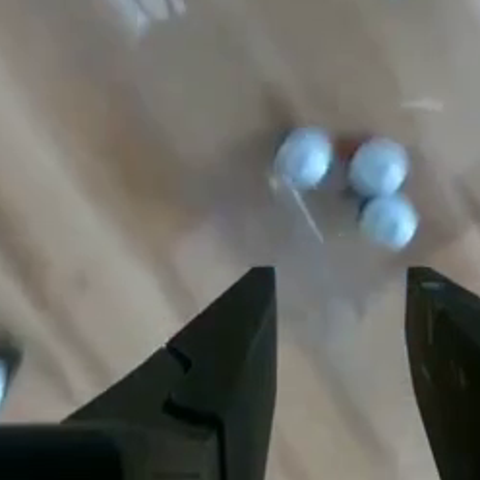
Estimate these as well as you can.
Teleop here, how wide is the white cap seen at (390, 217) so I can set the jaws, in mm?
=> 21mm
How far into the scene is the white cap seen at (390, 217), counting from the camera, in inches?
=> 8.9in
